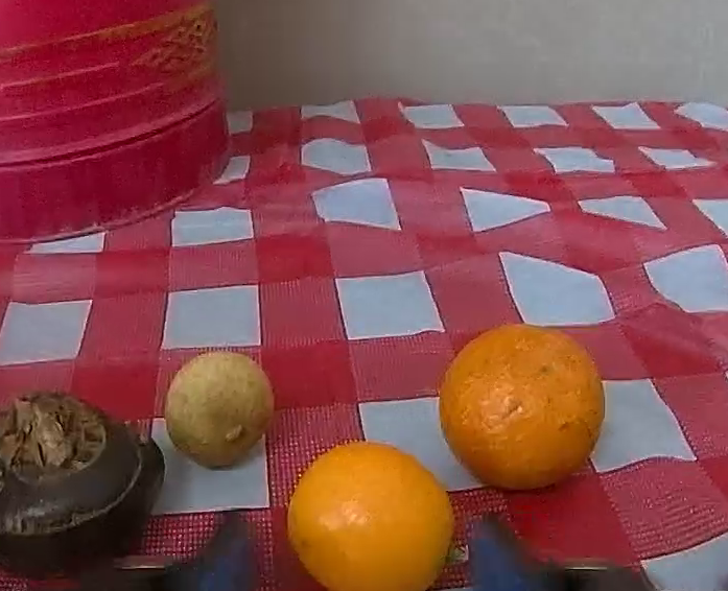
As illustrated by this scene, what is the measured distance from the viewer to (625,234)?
276mm

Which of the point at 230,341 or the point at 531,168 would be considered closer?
the point at 230,341

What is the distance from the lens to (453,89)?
439 mm

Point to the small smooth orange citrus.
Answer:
(373, 520)

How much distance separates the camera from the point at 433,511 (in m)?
0.14

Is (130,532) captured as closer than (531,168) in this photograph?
Yes

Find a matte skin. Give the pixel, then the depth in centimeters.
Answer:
(218,409), 17.7 centimeters

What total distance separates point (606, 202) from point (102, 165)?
0.20m

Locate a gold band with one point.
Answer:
[55, 45]

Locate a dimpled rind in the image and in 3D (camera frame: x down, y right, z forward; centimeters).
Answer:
(522, 405), at (2.4, 3.4, 16.5)

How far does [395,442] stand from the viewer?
7.66 inches

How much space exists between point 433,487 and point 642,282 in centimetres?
14.1

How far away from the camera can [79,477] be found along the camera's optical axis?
0.495 ft

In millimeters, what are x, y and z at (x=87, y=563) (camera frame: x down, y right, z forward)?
(56, -59, 152)

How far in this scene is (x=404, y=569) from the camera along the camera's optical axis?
0.462ft

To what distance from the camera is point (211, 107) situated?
32.5cm

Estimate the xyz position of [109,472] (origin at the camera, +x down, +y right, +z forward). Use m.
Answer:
(0.037, -0.053, 0.154)

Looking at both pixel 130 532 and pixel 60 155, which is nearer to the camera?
pixel 130 532

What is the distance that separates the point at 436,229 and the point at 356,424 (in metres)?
0.10

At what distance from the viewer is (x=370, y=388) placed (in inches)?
8.37

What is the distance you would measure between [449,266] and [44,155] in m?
0.15
